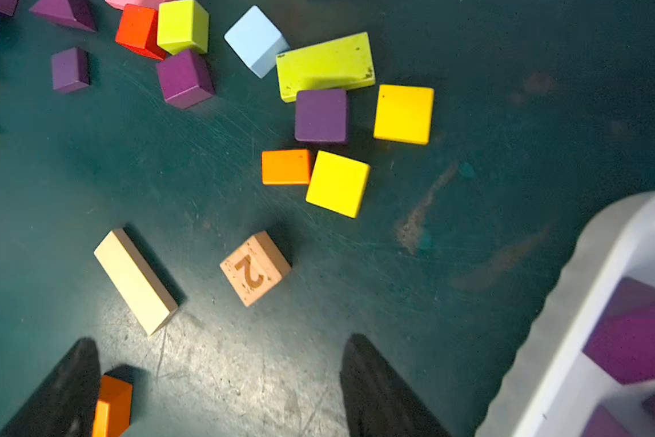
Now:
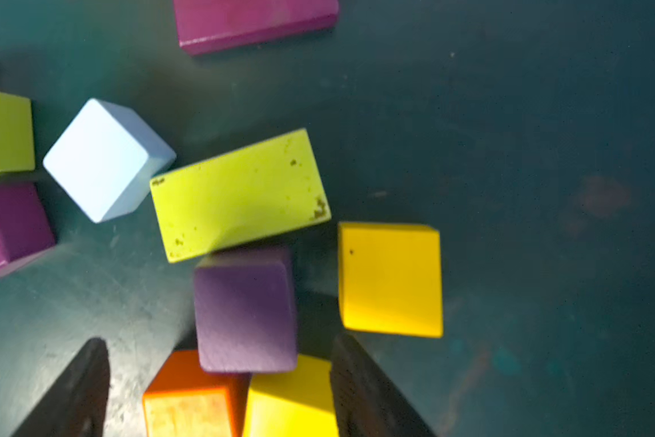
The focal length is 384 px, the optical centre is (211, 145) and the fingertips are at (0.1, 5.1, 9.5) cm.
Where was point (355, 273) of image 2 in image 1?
[384, 108]
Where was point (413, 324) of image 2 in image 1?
[412, 135]
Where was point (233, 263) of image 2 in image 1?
[318, 90]
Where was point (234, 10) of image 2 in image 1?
out of view
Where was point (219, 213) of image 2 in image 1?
[313, 71]
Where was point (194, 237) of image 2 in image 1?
[297, 85]
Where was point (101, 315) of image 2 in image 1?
[236, 135]
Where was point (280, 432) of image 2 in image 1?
[332, 169]
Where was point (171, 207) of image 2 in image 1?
[287, 69]
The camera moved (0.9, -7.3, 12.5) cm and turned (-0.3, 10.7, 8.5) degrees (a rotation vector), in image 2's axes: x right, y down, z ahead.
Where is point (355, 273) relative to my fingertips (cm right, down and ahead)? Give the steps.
Match in image 1: (384, 108)
Lens distortion: small, but non-square pixels can throw off triangulation
Depth by eye ≈ 12.3 cm
Right of the camera ≈ 4.6 cm
Down from the camera ≈ 3.9 cm
Offset = (right, down, depth) - fingertips = (4.6, 3.9, 12.3) - (0.1, 5.1, 9.5) = (4.5, -1.2, 2.8) cm
If I closed now, would that point be between the fingertips? no
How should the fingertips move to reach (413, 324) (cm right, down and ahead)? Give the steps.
Match in image 1: (412, 135)
Lens distortion: small
Without the rotation = (412, 135) rotated by (0.3, -10.7, -8.5) degrees = (325, 111)
Disparity in y = 111 - 324 = -213 px
Pixels from centre = 111 - 145 = -34 px
Depth = (focal length · move down - pixels from centre · move ahead) / disparity = (384 · (-7.3) - (-34) · 12.5) / (-213) = (-2803.2 - (-425)) / (-213) = -2378.2 / (-213) = 11.2 cm
Right of the camera ≈ 5.9 cm
Down from the camera ≈ 4.9 cm
Offset = (right, down, depth) - fingertips = (5.9, 4.9, 11.2) - (0.1, 5.1, 9.5) = (5.8, -0.2, 1.7) cm
If I closed now, would that point be between the fingertips? no
